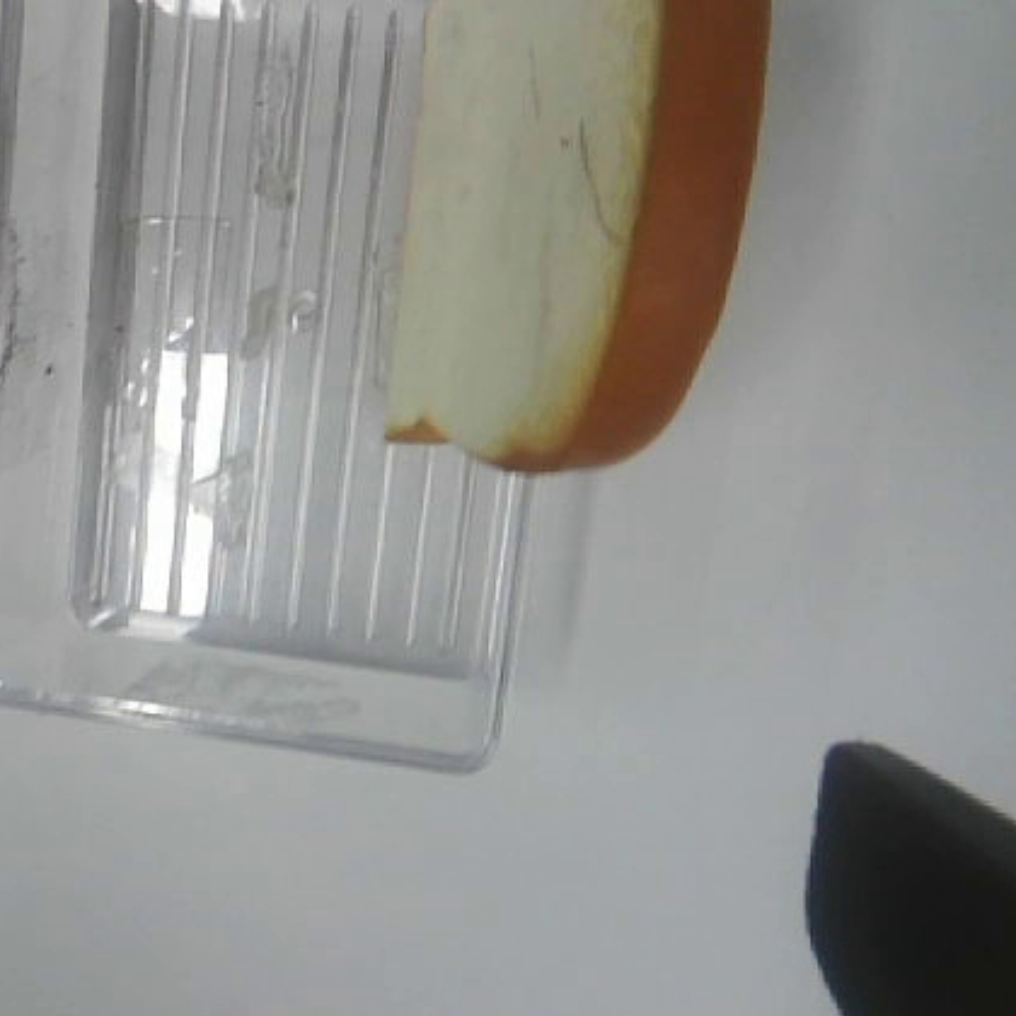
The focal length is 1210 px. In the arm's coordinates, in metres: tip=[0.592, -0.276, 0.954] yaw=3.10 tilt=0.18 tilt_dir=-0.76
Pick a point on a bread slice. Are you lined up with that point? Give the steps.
Bread slice: at (591, 127)
Spot straight below the gripper: (437, 466)
Error right in the picture ≈ 0.027 m
Error up in the picture ≈ 0.077 m
Picture right, in the arm's axes = (cos(yaw), sin(yaw)) = (cos(3.10), sin(3.10)) = (-0.999, 0.042)
Picture up, in the arm's axes = (-sin(yaw), cos(yaw)) = (-0.042, -0.999)
Move = error right · picture right + error up · picture up = 0.027 · (-0.999, 0.042) + 0.077 · (-0.042, -0.999) = (-0.030, -0.076) m
New position = tip + move = (0.592, -0.276) + (-0.030, -0.076) = (0.562, -0.352) m
Length of the move = √((-0.030)² + (-0.076)²) = 0.082 m
Lined up (within 0.02 m)? 0.082 ≥ 0.02, so no
